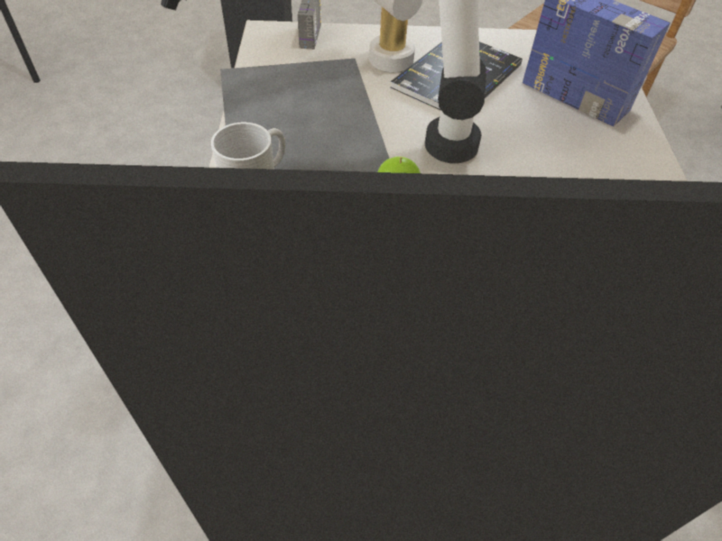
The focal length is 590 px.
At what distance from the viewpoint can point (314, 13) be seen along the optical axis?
1.10 metres

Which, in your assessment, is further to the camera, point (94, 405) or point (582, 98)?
point (94, 405)

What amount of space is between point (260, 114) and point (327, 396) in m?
0.58

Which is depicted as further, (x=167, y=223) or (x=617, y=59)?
(x=617, y=59)

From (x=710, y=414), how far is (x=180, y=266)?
56.4 cm

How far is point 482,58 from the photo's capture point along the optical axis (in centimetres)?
111.8

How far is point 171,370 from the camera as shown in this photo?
1.865 feet

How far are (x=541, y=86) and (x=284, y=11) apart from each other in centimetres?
131.0

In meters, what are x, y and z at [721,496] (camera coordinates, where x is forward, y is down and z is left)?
(0.832, 0.318, -0.507)

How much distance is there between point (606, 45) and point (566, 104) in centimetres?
12.9

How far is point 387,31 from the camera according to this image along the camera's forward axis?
105.7 cm

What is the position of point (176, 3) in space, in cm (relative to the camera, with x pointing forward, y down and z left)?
(80.2, -36.3, 25.0)

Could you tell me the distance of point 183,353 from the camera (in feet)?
1.79

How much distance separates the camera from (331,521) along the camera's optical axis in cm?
94.3

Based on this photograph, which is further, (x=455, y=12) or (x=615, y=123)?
(x=615, y=123)

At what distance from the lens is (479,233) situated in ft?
1.36

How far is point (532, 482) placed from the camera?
79.8cm
